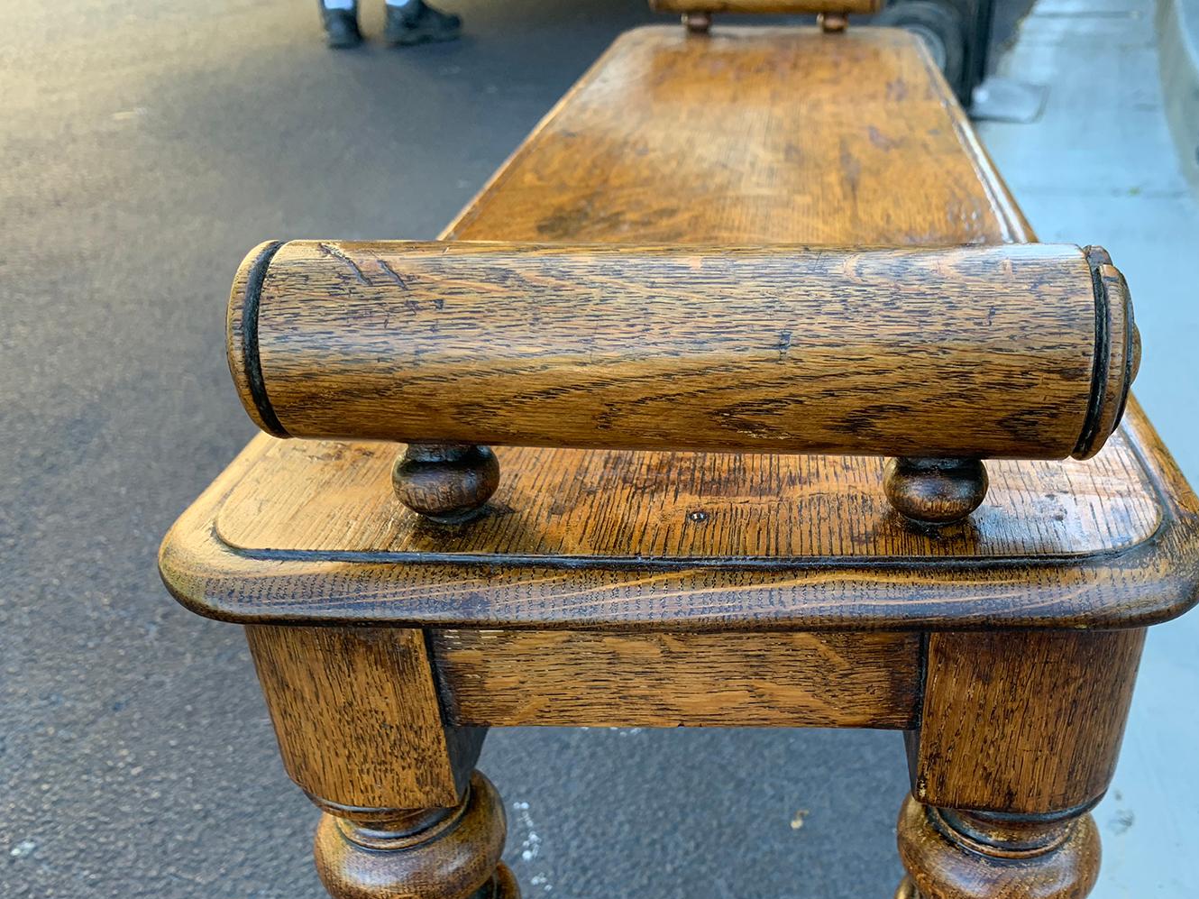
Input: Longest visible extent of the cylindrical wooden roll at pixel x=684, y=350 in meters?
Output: 0.310 m.
